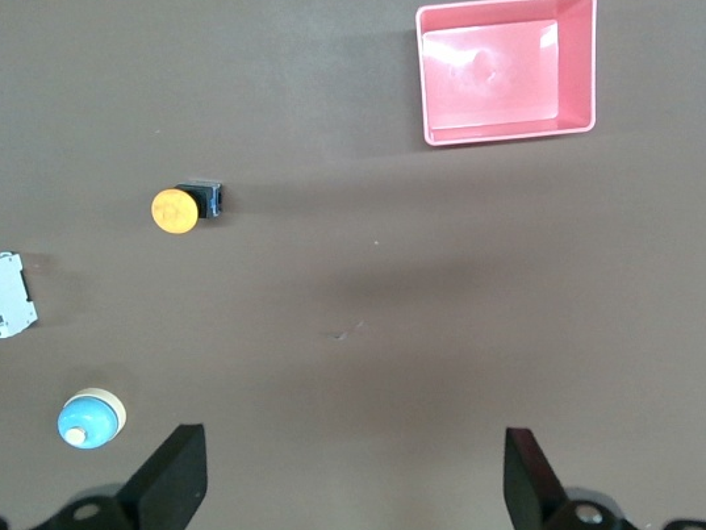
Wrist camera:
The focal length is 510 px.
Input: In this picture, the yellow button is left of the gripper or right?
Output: Left.
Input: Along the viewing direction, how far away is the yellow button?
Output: Approximately 431 mm.
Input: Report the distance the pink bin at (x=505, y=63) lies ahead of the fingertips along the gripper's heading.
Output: Approximately 340 mm.
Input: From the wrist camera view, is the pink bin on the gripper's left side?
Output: No.
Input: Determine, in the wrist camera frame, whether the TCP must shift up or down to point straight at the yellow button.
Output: Up.
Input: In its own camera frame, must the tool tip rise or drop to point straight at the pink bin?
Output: Up.
